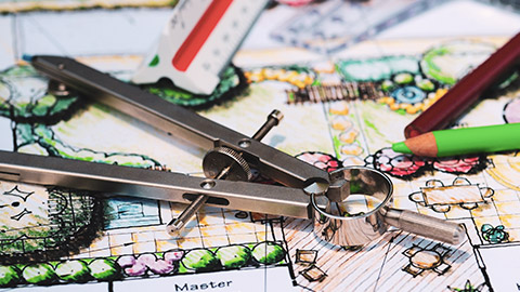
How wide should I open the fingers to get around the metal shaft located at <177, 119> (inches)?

Approximately 0.3 in

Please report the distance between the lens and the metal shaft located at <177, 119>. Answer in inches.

Approximately 12.2 in

